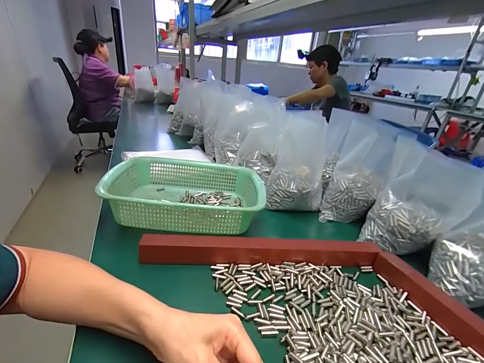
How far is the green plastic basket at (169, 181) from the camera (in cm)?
50.3
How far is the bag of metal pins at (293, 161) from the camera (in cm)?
56.0
